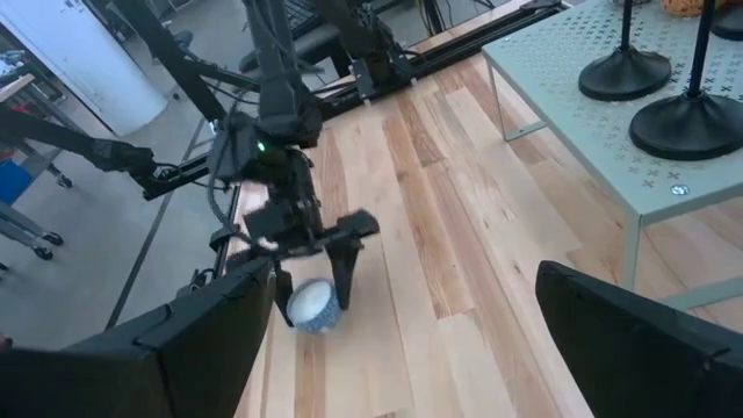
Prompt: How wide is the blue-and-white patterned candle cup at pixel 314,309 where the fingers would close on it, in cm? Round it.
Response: 6 cm

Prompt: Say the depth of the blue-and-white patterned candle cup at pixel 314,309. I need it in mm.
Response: 413 mm

